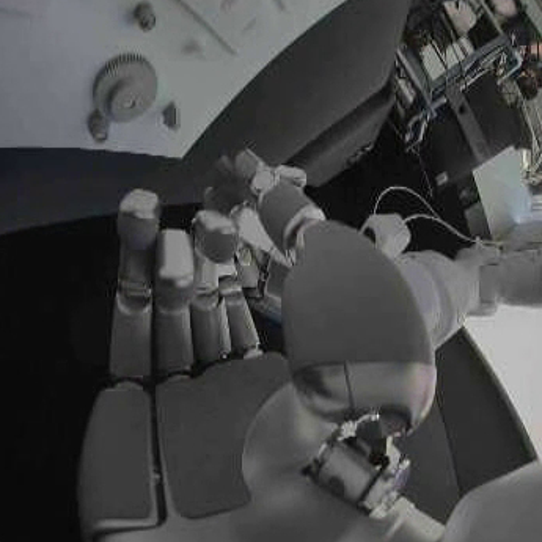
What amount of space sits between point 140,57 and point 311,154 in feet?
3.16

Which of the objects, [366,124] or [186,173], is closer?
[186,173]

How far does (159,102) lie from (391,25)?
0.40m

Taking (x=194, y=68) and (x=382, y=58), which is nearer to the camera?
(x=194, y=68)

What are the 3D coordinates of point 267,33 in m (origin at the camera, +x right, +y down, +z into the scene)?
(-0.001, -0.204, 0.169)

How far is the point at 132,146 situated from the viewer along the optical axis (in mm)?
208

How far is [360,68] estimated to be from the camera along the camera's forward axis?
0.34 meters

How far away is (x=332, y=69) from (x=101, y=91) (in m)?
0.37

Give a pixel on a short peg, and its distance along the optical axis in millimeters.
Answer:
(142, 16), 82 millimeters

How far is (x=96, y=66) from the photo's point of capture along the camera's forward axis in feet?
0.32

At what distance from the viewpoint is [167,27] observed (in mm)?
109

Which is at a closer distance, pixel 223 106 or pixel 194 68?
pixel 194 68

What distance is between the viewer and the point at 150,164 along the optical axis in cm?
26.9

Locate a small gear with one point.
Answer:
(128,88)

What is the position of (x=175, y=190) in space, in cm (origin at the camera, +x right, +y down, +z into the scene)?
(-20.5, -13.3, 40.8)

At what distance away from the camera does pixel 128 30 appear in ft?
0.30

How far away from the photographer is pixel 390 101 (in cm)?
72.9

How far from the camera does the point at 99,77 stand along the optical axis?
0.11 metres

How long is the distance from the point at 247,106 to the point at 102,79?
8.95 inches
